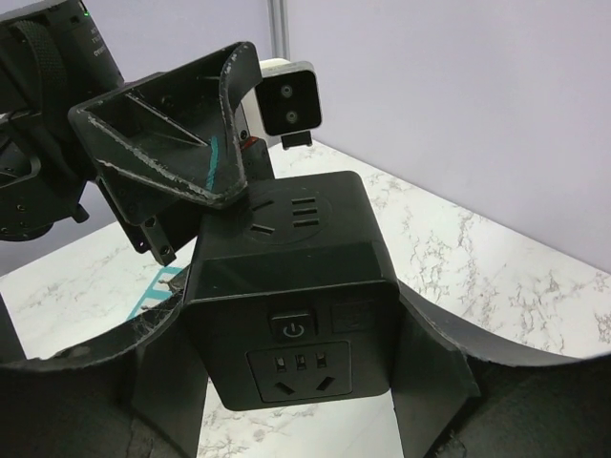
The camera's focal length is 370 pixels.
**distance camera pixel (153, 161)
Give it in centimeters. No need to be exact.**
13cm

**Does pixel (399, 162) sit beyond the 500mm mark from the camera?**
Yes

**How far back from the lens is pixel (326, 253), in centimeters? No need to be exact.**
11cm

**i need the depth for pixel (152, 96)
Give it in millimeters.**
167mm

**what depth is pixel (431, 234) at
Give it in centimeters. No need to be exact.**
66cm

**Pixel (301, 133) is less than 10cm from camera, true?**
No

